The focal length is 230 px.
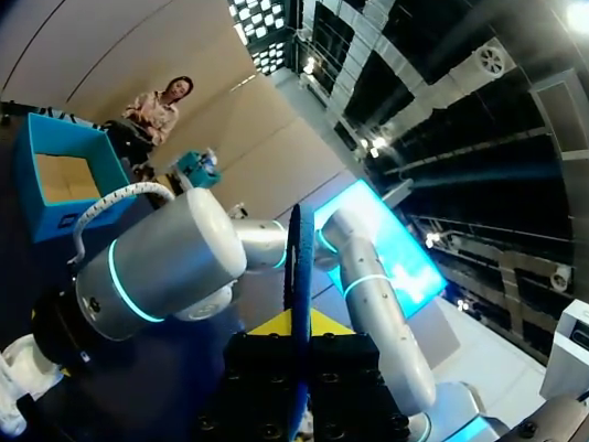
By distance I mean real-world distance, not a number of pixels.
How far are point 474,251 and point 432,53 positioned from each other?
4.751 meters

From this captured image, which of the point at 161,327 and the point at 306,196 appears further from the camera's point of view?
the point at 306,196

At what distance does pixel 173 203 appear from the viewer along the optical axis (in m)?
0.182

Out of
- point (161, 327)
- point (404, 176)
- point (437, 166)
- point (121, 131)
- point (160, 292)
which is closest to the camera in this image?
point (160, 292)

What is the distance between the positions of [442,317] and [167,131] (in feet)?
10.853

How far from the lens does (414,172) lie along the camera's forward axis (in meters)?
5.127

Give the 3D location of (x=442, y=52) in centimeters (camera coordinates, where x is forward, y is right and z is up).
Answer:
(215.0, 207.4, 241.5)

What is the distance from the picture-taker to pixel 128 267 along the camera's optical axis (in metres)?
0.160

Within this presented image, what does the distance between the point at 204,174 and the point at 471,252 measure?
620.1cm

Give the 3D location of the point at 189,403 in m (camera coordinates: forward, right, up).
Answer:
(0.429, -0.286, -0.484)

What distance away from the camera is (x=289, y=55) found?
18.632 ft

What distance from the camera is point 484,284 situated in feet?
14.885

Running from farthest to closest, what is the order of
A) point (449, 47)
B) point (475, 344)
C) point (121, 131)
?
point (449, 47) → point (475, 344) → point (121, 131)

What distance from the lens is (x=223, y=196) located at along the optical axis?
2.292 meters

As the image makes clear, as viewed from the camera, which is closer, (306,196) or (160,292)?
(160,292)

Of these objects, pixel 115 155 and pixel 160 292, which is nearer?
pixel 160 292

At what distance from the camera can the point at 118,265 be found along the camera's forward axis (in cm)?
16.0

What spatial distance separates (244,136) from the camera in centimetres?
234.0

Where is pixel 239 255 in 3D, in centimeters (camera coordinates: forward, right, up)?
(19.9, -4.8, -3.0)

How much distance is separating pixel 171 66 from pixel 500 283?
747.0cm

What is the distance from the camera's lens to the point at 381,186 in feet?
21.092

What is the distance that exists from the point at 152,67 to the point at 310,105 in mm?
5656

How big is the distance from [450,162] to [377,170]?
2705 millimetres
